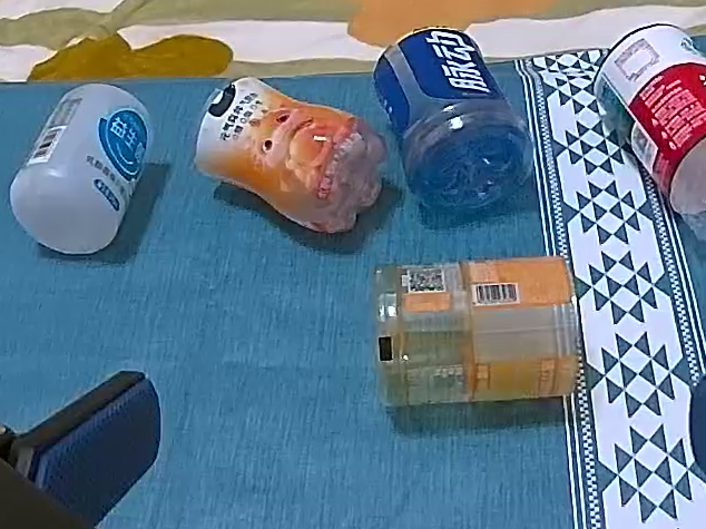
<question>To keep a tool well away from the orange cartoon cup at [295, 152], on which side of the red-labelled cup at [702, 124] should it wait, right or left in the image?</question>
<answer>Right.</answer>
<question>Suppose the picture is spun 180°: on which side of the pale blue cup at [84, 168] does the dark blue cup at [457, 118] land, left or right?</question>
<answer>Left.</answer>
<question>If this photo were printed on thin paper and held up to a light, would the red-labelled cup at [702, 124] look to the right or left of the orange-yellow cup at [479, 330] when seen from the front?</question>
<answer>Right.</answer>
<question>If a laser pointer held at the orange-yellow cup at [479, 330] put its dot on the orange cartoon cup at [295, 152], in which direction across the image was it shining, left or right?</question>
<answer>Left.</answer>
